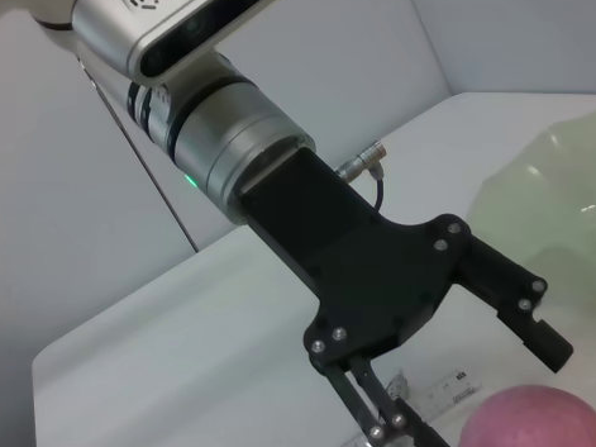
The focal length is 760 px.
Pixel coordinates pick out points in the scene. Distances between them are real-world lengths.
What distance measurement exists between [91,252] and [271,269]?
241 mm

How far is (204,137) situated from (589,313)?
0.247 meters

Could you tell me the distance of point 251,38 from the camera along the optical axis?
2.884 feet

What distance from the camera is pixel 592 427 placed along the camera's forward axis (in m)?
0.306

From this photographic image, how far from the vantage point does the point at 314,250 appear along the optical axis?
0.338 metres

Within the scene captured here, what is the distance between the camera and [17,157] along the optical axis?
81.0cm

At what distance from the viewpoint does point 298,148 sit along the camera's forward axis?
0.365 meters

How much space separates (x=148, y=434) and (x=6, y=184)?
377 millimetres

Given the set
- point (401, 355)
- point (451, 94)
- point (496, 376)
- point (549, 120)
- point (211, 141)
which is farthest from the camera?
point (451, 94)

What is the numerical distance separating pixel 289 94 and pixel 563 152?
1.387ft

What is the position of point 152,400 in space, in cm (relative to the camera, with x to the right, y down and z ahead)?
(-11.6, 14.2, 60.5)

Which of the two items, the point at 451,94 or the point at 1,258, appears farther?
the point at 451,94

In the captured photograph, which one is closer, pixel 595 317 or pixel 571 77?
pixel 595 317

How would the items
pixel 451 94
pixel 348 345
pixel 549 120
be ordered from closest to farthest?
pixel 348 345, pixel 549 120, pixel 451 94

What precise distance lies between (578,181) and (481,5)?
1.135ft

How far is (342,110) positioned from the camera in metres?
0.936

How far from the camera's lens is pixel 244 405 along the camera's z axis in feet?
1.746

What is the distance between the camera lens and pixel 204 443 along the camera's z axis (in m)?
0.514

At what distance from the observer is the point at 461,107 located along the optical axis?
0.911 metres

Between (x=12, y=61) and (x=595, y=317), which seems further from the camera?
(x=12, y=61)

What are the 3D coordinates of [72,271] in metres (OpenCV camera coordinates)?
(-0.253, 0.054, 0.854)

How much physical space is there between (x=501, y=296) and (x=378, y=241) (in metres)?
0.057

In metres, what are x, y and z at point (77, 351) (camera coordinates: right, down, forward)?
(-0.228, 0.132, 0.784)
